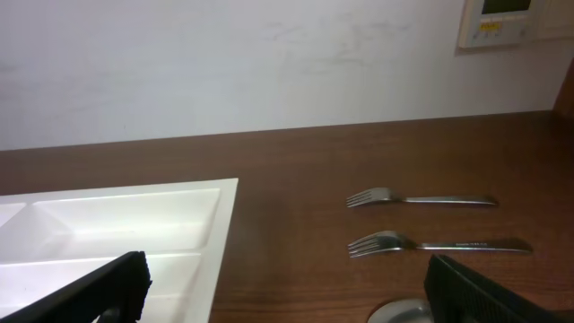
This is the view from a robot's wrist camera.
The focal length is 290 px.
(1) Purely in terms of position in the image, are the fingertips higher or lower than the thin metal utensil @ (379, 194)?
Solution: lower
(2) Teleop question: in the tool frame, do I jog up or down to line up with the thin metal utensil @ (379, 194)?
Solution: down
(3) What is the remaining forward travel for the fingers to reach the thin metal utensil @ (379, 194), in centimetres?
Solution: 27.0 centimetres
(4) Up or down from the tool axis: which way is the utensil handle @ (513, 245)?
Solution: down
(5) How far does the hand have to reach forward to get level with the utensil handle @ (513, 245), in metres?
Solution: 0.170 metres
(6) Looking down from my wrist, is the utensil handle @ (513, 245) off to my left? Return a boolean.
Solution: false
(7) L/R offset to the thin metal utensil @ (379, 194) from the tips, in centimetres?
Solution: 12.8 centimetres to the right
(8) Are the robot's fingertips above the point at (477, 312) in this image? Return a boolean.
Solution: true
